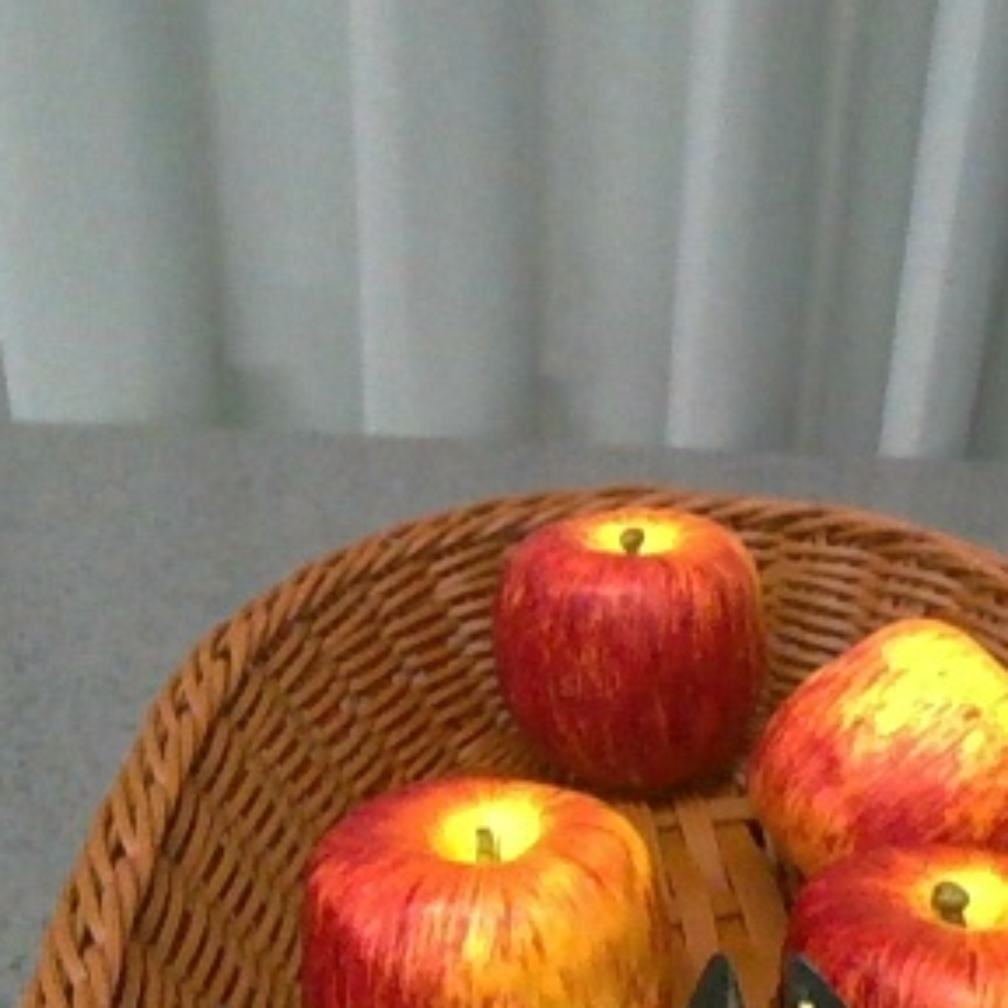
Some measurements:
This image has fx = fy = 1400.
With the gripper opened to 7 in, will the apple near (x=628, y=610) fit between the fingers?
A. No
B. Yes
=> B
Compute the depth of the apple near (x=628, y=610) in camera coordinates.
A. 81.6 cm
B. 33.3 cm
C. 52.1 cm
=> B
